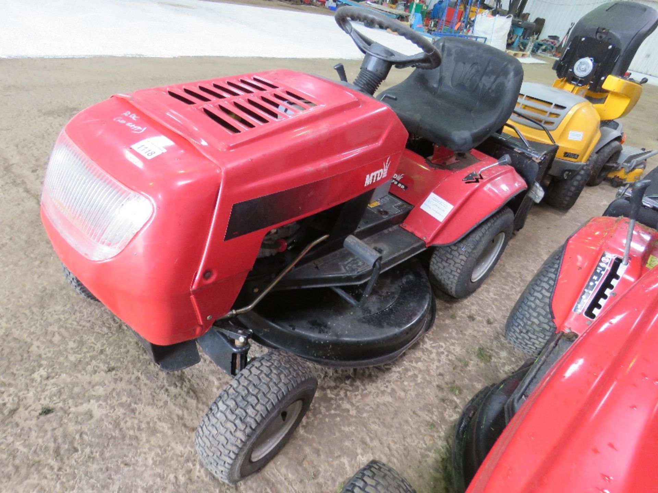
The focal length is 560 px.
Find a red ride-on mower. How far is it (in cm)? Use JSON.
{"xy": [290, 220], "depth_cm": 152.2}
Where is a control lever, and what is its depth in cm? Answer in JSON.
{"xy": [634, 212], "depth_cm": 169.3}
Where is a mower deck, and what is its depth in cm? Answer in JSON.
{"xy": [346, 321], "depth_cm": 184.9}
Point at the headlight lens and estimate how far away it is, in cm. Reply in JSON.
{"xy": [90, 204], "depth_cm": 136.8}
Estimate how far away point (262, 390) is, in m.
1.476
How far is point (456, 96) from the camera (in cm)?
249.9
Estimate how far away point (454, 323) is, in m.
2.328
